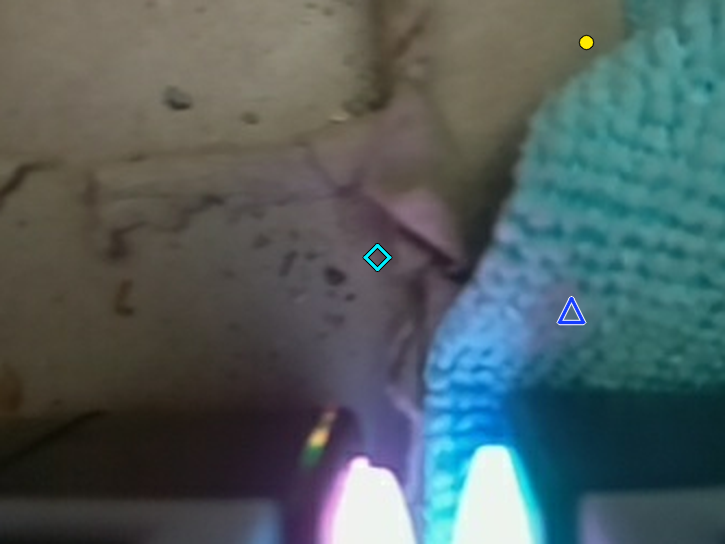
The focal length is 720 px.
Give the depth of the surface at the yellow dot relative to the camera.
2.4 in

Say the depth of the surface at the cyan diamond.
2.6 in

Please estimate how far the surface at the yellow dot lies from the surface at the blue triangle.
0.9 in

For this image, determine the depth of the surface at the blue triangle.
2.5 in

